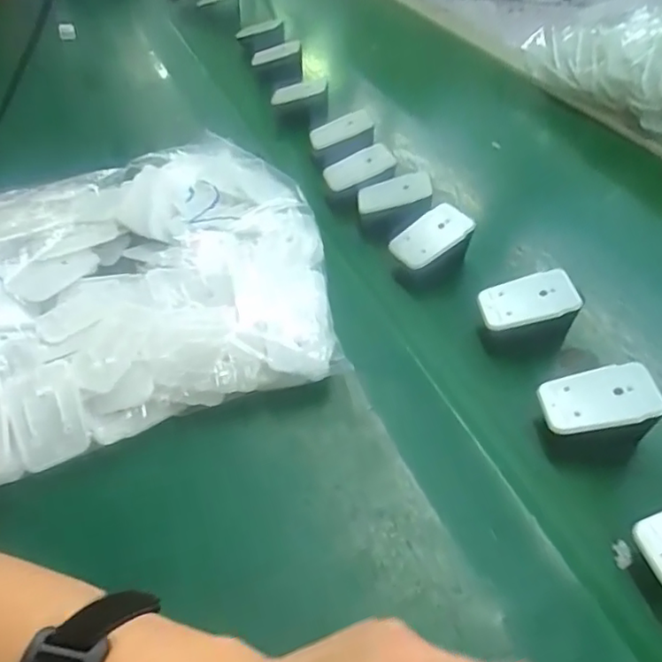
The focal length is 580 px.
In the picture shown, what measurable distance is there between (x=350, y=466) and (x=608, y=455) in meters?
0.168

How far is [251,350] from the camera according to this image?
391 millimetres

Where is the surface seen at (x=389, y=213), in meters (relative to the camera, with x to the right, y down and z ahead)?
(0.053, -0.105, 0.523)

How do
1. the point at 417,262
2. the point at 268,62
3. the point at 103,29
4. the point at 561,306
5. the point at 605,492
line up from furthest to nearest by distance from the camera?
1. the point at 103,29
2. the point at 268,62
3. the point at 417,262
4. the point at 561,306
5. the point at 605,492

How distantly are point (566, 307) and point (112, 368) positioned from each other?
315 mm

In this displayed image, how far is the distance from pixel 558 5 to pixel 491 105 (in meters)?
0.230

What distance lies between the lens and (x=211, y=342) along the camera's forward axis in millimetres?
387

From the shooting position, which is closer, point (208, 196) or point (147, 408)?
point (147, 408)

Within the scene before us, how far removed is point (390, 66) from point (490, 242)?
1.103 ft

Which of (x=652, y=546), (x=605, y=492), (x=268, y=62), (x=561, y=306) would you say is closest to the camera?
(x=652, y=546)

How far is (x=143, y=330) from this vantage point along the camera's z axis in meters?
0.403

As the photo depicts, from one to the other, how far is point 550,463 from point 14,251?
426 mm

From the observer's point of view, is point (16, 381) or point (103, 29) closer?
point (16, 381)

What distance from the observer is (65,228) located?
1.591 feet

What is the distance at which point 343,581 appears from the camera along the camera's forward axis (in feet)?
1.046

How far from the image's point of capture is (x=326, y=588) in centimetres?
31.7

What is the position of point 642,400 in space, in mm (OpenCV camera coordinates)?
(188, 42, 354)

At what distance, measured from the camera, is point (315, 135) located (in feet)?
2.020

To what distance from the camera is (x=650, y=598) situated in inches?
12.33

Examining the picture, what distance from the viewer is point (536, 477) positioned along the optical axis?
372mm

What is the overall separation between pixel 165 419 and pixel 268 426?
0.067 metres

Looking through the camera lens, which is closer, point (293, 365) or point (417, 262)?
point (293, 365)

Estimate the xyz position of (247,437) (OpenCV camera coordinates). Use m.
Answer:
(-0.055, 0.071, 0.386)
